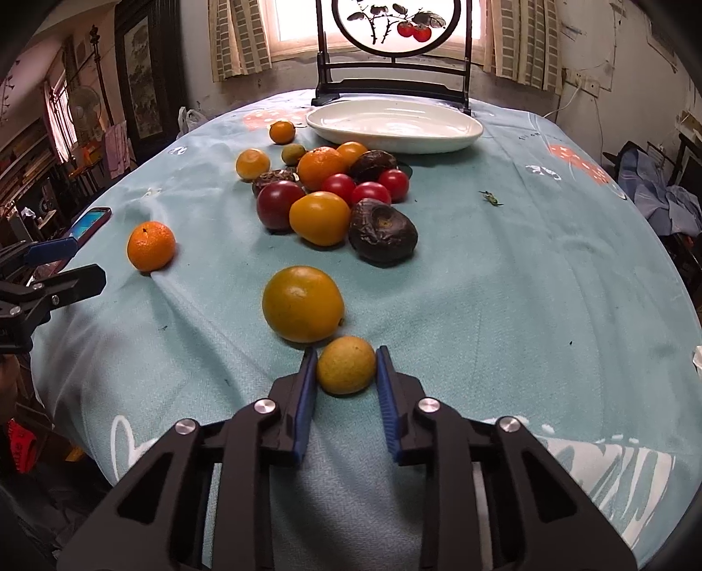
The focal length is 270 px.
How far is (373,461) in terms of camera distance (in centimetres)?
8.8

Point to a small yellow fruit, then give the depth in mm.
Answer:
(347, 365), 107 mm

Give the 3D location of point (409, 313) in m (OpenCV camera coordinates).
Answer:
(0.033, 0.015, 0.142)

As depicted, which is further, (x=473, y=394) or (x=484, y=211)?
(x=484, y=211)

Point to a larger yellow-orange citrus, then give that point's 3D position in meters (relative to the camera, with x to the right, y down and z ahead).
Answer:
(303, 303), at (-0.020, 0.008, 0.119)

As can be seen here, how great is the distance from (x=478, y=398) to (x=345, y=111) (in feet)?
1.51

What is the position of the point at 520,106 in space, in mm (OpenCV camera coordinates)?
(761, -792, 804)

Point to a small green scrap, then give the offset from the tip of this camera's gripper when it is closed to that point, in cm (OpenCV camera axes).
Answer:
[491, 200], offset (13.4, -11.8, 9.0)

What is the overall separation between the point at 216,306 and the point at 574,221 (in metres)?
0.32

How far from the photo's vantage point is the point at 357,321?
14.3 centimetres

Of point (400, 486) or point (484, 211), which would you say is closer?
point (400, 486)

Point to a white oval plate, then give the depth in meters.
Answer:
(395,125), 0.367 meters

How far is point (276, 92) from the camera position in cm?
110.6

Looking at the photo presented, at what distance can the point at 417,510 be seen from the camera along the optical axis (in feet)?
0.24

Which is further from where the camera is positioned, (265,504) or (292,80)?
(292,80)

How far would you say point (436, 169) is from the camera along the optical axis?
26.7cm

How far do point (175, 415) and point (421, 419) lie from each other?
4.44 inches

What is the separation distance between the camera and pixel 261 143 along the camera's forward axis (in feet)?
1.18

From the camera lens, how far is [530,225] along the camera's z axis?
192mm

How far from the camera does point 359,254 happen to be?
17.9 centimetres

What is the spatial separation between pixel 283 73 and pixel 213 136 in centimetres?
99.0
